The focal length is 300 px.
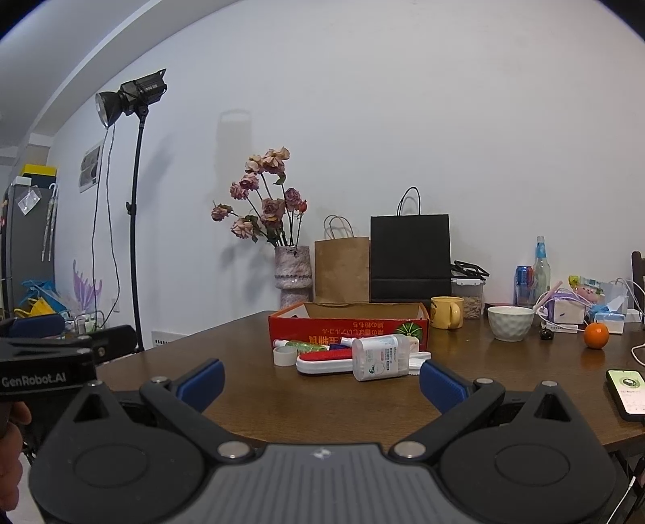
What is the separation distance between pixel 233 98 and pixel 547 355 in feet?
5.007

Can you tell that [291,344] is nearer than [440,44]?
Yes

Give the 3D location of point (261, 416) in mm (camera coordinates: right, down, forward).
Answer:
(-78, 157, 343)

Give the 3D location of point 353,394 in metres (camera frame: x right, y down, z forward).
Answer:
(0.041, 0.147, 0.402)

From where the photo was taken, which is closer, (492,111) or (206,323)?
(492,111)

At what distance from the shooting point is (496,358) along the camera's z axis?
0.498 metres

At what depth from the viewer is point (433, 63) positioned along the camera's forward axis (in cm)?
87.1

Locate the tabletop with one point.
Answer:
(258,387)

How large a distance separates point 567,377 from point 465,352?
223mm

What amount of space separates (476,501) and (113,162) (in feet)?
7.360

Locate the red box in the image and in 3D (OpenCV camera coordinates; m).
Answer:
[347,325], at (0.046, 0.069, 0.594)

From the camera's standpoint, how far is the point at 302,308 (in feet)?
2.680

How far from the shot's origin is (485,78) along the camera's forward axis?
2.663 ft

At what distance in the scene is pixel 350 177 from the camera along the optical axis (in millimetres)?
1039

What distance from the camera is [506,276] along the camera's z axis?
898mm

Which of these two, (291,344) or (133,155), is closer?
(291,344)

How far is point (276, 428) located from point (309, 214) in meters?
0.906

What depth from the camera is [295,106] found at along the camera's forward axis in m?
1.074

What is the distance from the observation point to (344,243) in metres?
1.023
